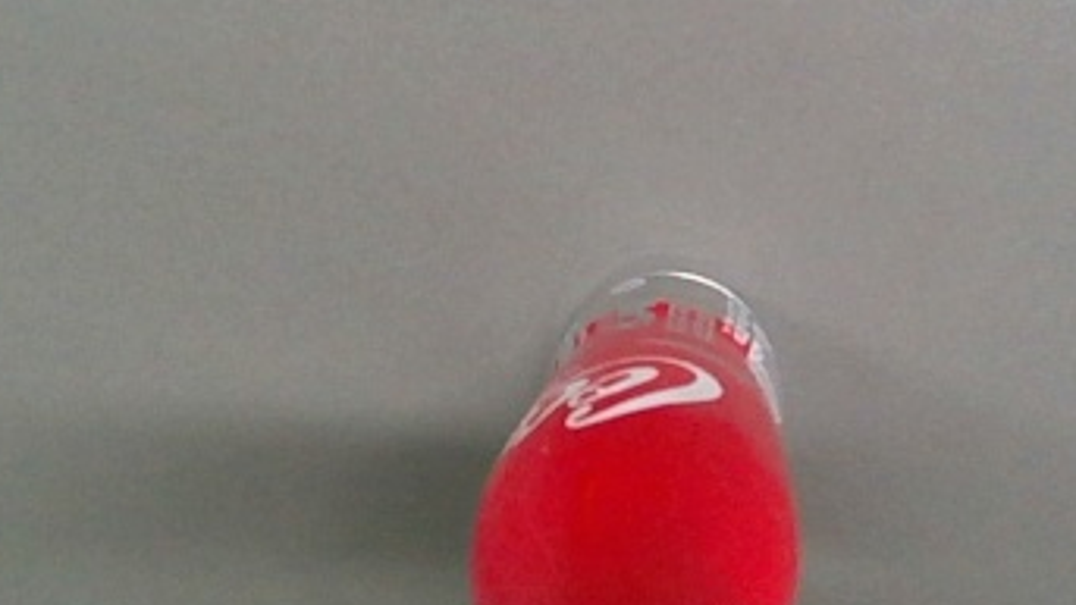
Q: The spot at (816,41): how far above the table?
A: approximately 0.0 cm
